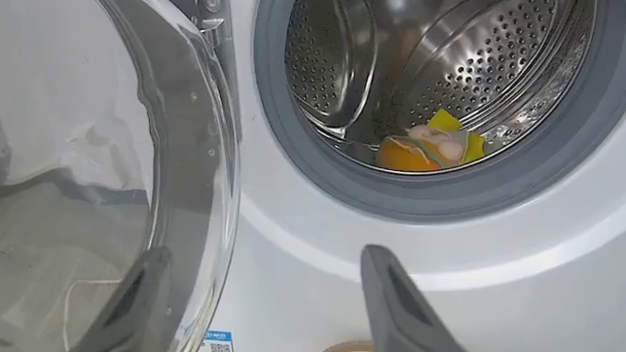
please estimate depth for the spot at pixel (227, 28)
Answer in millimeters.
The camera is separated from the spot at pixel (227, 28) by 442 mm.
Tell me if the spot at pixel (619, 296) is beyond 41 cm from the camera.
Yes
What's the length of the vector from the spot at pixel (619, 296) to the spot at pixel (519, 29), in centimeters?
The spot at pixel (619, 296) and the spot at pixel (519, 29) are 42.9 cm apart.
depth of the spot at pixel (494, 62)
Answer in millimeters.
In camera coordinates, the spot at pixel (494, 62) has a depth of 794 mm.
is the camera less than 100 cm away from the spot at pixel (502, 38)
Yes
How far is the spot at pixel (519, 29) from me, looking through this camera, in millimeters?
The z-distance from the camera to the spot at pixel (519, 29) is 770 mm.
